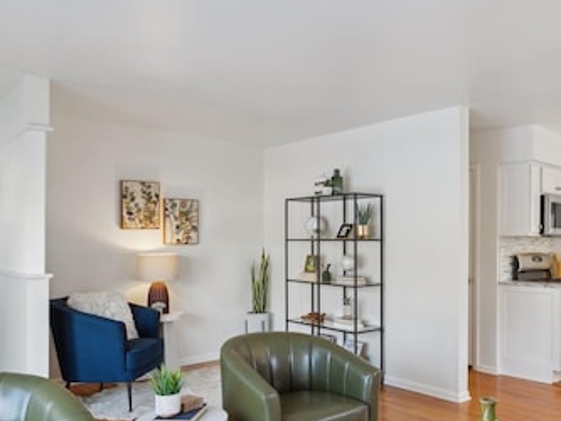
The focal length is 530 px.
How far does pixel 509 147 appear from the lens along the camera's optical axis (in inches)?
199

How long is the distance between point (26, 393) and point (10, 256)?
2273 mm

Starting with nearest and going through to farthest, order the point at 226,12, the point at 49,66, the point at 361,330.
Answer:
the point at 226,12 < the point at 49,66 < the point at 361,330

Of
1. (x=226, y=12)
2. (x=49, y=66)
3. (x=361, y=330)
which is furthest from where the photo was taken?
(x=361, y=330)

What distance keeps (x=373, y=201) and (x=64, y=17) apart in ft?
9.85

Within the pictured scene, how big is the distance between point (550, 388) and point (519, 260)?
1387 mm

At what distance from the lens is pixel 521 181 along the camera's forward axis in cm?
493

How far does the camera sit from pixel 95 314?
4.54m

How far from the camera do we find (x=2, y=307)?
4.41m

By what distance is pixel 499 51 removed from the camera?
10.0 feet

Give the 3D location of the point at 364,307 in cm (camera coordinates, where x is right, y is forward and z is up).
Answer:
(84, 507, -96)

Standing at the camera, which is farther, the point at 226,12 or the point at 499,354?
the point at 499,354

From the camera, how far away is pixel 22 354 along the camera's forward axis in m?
3.78

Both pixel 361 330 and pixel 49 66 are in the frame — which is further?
pixel 361 330

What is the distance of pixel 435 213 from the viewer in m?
4.37

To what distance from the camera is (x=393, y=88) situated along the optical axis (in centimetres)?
386

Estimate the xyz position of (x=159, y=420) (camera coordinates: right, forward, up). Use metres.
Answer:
(-0.51, 2.28, -0.90)

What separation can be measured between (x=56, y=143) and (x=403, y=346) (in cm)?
357

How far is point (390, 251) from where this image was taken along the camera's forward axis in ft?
15.7

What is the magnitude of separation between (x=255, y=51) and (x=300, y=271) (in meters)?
3.06

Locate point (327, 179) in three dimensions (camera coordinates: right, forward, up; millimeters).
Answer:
(501, 5385, 307)

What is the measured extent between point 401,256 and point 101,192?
2.87 metres
